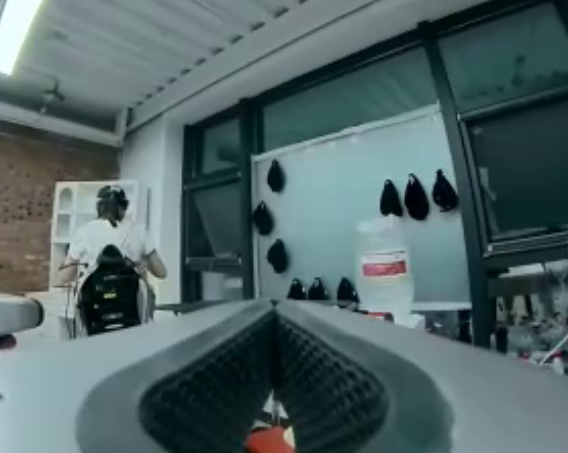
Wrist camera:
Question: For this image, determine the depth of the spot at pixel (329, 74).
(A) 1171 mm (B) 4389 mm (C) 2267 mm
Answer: C

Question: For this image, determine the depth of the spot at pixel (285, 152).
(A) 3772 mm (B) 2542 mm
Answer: B

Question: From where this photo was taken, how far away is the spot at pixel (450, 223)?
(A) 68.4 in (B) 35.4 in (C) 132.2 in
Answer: A

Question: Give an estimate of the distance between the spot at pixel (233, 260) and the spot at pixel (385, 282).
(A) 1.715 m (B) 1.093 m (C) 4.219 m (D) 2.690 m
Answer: A

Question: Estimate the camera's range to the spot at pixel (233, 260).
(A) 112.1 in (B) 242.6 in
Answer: A

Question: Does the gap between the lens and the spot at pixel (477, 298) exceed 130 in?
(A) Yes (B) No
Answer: B

